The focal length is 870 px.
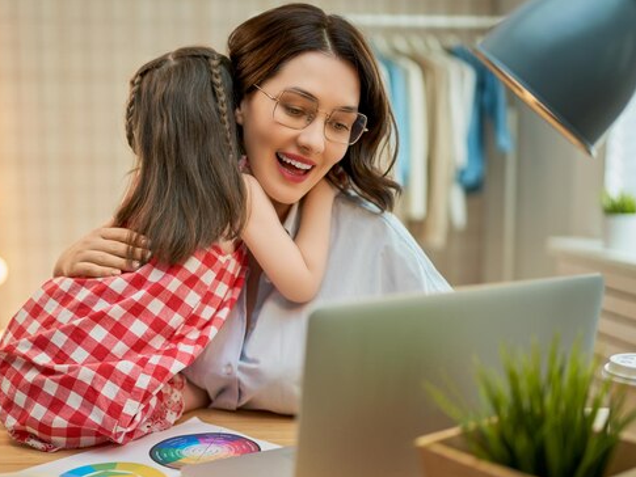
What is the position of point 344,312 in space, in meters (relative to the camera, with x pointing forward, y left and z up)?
(0.73, -0.02, -0.06)

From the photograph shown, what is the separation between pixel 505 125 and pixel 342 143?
2.28 metres

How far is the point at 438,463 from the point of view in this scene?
2.39 feet

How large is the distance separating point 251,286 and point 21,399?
0.45 m

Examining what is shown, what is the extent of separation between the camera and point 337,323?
0.73 meters

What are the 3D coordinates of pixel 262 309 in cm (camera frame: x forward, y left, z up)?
(145, 9, -12)

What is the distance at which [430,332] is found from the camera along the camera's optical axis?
80 cm

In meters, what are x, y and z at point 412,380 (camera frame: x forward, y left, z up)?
(0.81, -0.09, -0.13)

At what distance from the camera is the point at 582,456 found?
0.74 meters

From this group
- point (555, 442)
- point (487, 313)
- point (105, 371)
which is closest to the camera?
point (555, 442)

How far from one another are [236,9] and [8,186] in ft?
4.05

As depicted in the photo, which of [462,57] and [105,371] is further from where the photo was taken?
[462,57]

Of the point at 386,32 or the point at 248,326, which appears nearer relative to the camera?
the point at 248,326

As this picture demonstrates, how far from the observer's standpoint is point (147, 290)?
49.3 inches

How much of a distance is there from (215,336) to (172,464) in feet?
1.01

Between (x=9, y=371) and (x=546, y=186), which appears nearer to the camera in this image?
(x=9, y=371)

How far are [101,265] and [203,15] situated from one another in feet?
8.75

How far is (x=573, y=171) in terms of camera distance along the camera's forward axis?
3472 mm

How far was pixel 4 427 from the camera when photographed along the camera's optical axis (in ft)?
4.16

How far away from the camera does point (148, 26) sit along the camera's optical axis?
3.71m

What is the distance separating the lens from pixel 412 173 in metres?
3.50

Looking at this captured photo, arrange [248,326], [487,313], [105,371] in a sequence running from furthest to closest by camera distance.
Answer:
[248,326], [105,371], [487,313]

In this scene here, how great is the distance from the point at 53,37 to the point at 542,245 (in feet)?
7.34
